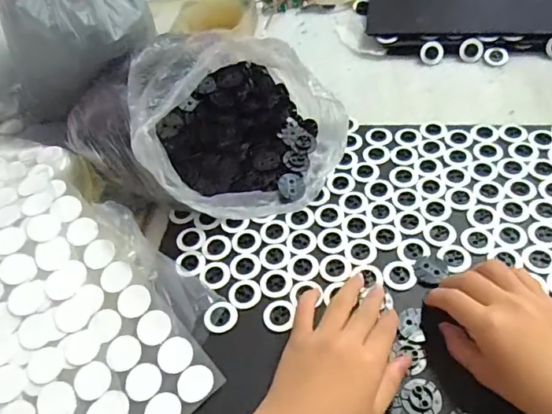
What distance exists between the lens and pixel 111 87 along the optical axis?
1.627 ft

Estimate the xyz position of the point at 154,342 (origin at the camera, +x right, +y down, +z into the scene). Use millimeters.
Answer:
(-100, 112, 397)

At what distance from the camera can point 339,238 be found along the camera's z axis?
45.1cm

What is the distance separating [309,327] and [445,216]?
0.184 meters

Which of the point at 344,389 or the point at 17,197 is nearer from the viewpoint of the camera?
the point at 344,389

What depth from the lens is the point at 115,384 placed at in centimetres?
38.2

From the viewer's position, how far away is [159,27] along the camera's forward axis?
774 millimetres

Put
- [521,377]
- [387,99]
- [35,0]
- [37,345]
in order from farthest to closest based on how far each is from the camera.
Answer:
1. [387,99]
2. [35,0]
3. [37,345]
4. [521,377]

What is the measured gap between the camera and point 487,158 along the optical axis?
19.47 inches

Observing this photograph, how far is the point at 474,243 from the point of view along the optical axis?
435 mm

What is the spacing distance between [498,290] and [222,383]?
8.49 inches

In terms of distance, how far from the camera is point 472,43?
0.609m

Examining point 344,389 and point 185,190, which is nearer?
point 344,389

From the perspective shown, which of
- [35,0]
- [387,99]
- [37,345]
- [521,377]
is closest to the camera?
[521,377]

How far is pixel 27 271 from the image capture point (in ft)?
1.377

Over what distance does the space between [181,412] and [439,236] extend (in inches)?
10.50

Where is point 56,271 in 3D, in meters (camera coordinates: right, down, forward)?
(-0.193, 0.057, 0.425)

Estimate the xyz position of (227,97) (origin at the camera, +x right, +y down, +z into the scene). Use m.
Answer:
(-0.052, -0.118, 0.525)

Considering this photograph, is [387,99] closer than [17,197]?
No

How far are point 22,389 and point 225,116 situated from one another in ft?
1.029

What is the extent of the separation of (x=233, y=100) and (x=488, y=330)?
1.122 feet

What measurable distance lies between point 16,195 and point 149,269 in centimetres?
15.5

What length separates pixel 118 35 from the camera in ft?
1.560
